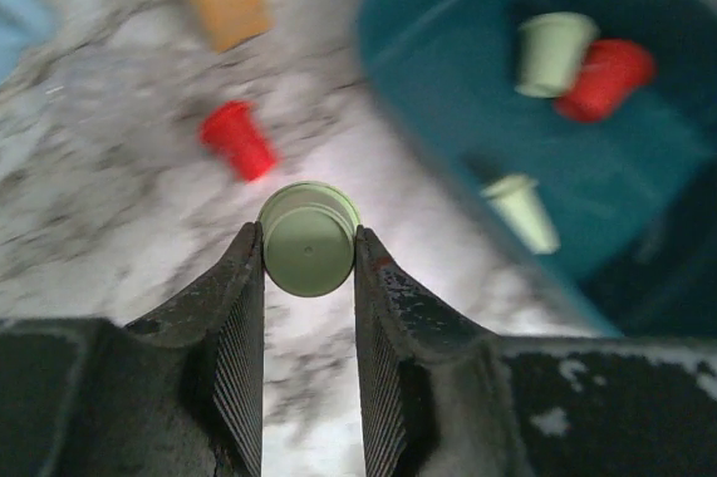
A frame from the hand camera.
**Question:** First claim: the mint green capsule at (309, 239) is closer to the camera than the red capsule at (239, 138). Second claim: the red capsule at (239, 138) is closer to the camera than the mint green capsule at (309, 239). Which should be accepted, the second claim or the first claim?
**Answer:** the first claim

**Question:** Going by the picture, should the red capsule at (239, 138) be shifted right or left to make it less off-centre?
**Answer:** right

**Question:** Does `assert z(the red capsule at (239, 138)) <= z(the mint green capsule at (309, 239))` pass, with z the distance along the camera's optical axis?
**Answer:** no

**Question:** If this photo were flipped upside down, would the mint green capsule at (309, 239) appear above the red capsule at (239, 138)?
**Answer:** yes

